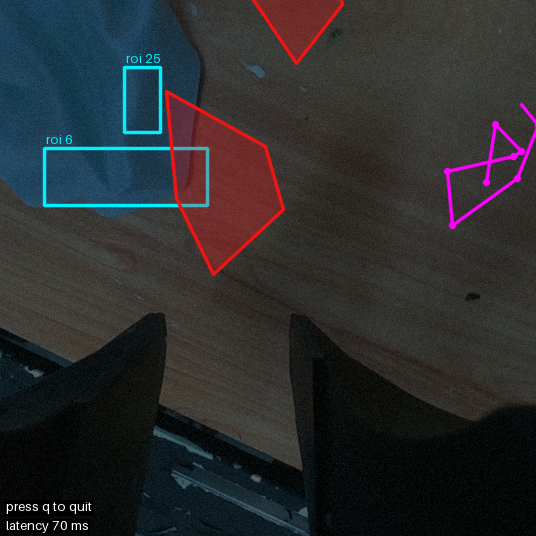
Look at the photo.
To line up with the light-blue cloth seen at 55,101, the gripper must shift left.
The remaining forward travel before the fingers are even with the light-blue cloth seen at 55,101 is 6.9 centimeters.
